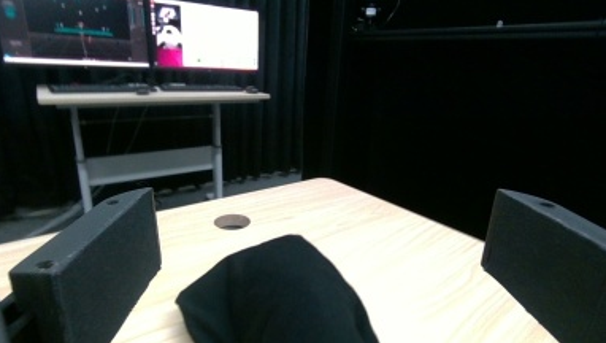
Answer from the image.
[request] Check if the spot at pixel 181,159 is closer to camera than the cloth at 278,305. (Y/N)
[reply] N
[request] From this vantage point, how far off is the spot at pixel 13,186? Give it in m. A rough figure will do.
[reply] Depth: 1.82m.
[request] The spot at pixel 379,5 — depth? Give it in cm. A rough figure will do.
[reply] It's 152cm away.
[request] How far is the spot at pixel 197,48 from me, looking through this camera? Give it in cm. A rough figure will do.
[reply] The spot at pixel 197,48 sits about 191cm away.
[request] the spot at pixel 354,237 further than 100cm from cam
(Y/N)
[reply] N
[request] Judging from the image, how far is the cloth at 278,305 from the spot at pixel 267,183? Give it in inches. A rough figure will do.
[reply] Approximately 97in.
